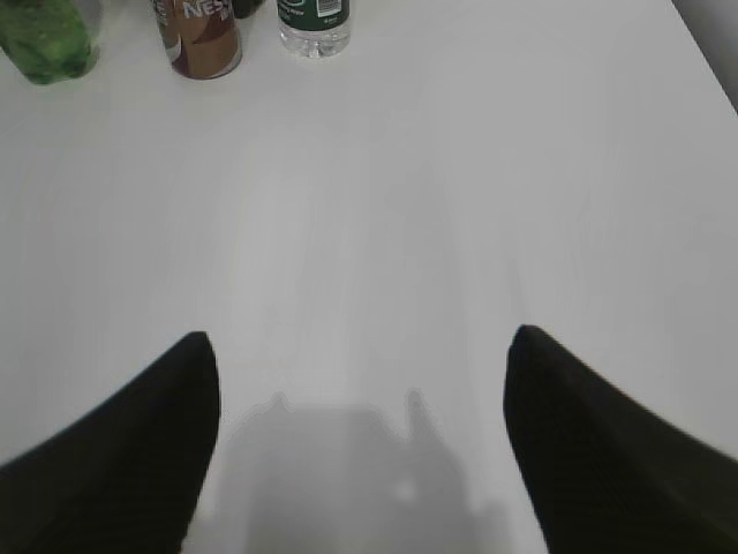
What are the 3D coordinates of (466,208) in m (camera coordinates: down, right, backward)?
(-0.034, 0.067, -0.400)

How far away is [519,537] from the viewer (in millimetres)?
279

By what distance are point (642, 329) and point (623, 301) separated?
0.02 metres

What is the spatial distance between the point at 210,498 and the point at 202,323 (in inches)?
3.92

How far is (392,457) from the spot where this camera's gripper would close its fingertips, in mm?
196

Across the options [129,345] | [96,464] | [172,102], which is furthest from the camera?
[172,102]

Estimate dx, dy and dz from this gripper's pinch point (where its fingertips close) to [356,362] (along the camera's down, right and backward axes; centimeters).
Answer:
(3.7, -0.7, -20.8)

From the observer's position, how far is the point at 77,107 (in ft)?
1.46

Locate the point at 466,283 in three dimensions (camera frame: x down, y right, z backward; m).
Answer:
(0.018, 0.061, -0.364)

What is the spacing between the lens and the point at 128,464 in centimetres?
7.7

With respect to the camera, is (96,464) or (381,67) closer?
(96,464)

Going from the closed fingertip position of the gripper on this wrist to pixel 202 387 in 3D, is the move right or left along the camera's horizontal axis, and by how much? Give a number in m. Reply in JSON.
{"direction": "left", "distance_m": 0.031}

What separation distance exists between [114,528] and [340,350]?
0.860ft

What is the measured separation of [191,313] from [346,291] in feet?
0.31

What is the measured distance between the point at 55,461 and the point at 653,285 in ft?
1.21

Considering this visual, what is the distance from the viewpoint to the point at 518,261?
0.37m

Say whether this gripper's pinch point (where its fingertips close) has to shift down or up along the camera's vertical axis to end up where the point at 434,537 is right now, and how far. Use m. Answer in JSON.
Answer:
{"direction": "down", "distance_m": 0.111}

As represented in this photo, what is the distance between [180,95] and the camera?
18.07 inches

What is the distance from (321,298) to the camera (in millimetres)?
353

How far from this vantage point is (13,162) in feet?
1.36

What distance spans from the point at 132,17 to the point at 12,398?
359mm

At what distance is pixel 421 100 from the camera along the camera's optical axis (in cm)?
46.5

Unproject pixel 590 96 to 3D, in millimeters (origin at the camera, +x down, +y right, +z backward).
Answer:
(-133, 182, -474)

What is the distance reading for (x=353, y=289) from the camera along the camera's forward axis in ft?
1.18

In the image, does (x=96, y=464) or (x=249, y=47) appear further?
(x=249, y=47)

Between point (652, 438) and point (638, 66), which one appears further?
point (638, 66)

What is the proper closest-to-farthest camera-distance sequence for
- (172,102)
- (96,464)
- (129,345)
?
(96,464) → (129,345) → (172,102)
